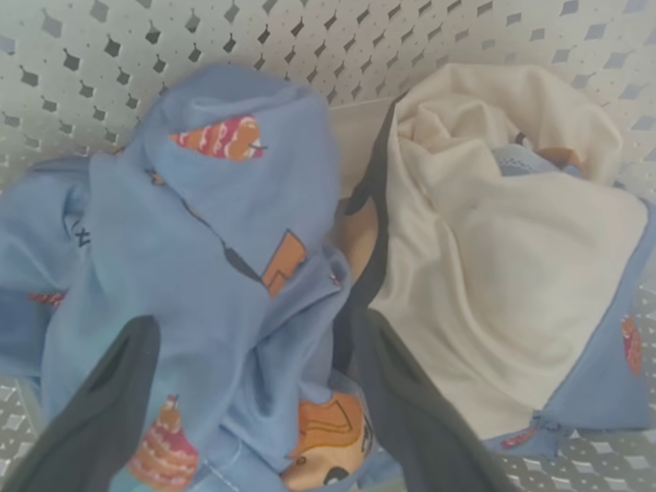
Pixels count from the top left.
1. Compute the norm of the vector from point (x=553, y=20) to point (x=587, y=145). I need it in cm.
about 4.5 cm
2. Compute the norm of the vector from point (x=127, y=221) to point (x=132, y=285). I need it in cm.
about 1.6 cm
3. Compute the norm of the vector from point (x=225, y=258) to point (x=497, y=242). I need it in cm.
about 8.5 cm
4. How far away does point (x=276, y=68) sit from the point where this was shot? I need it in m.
about 0.170 m
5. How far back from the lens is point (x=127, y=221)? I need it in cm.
about 11.0 cm
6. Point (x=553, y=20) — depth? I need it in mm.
about 172 mm
